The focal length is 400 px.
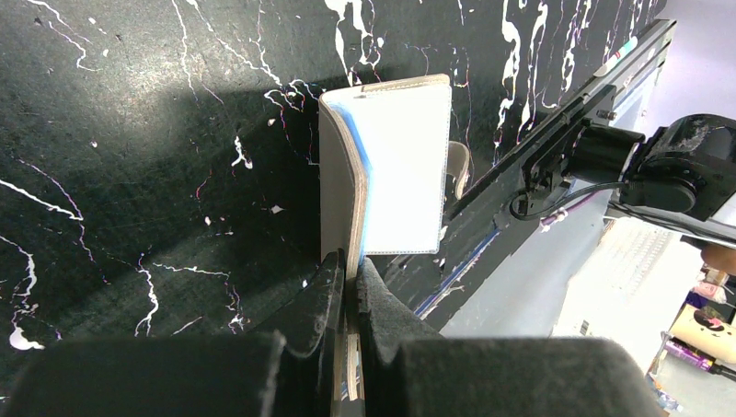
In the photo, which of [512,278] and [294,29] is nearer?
[294,29]

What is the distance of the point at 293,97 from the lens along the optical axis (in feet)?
0.575

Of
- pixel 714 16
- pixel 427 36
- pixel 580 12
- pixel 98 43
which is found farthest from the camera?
pixel 714 16

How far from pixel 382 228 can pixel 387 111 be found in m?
0.062

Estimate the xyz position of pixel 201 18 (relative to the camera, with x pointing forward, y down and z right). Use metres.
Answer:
(0.137, -0.066, -0.059)

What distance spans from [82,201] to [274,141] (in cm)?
7.7

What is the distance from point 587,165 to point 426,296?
0.761 ft

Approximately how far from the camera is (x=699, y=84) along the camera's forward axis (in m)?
0.578

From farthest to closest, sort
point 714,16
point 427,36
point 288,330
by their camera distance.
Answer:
point 714,16, point 427,36, point 288,330

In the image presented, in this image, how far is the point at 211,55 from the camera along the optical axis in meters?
0.144

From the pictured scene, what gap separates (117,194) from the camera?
0.138 metres

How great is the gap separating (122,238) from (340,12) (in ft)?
0.429

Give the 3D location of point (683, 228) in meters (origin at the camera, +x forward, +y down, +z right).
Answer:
(0.639, 0.032, 0.499)

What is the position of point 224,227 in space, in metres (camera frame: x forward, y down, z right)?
(0.175, 0.009, -0.064)

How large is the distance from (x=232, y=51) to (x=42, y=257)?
0.098 metres

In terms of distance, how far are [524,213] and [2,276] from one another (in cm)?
41.0

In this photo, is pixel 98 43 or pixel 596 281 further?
pixel 596 281

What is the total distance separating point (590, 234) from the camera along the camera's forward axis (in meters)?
0.706

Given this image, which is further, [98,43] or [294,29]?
[294,29]

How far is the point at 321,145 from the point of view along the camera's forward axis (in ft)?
0.573

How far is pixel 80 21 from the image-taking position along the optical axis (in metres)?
0.114

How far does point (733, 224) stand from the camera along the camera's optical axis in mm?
352

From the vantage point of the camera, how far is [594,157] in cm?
41.6
